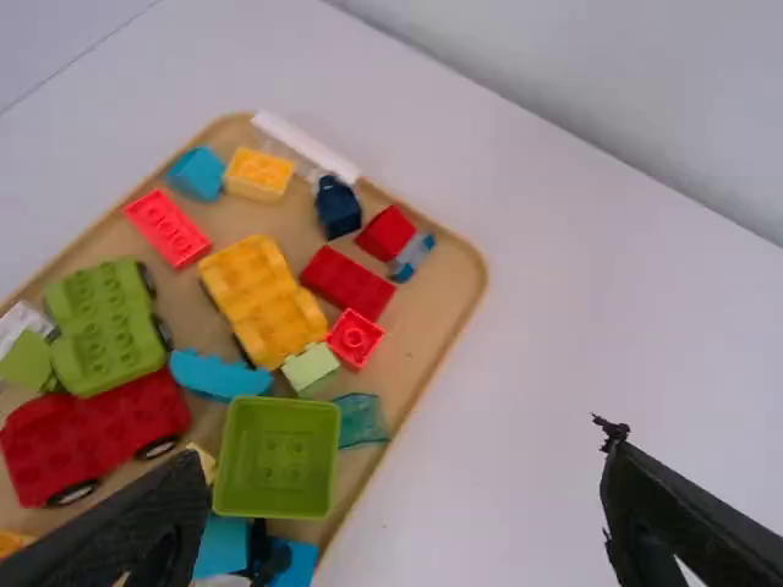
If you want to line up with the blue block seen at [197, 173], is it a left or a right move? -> left
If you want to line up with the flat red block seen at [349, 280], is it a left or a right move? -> left
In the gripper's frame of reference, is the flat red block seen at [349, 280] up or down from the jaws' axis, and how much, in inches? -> down: 2.7 inches
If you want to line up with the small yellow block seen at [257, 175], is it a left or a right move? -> left
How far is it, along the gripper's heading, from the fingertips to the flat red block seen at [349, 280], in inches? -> ~9.8 inches
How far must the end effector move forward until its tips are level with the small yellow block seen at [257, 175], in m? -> ~0.306 metres
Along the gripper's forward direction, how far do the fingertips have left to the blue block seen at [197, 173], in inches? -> ~11.7 inches
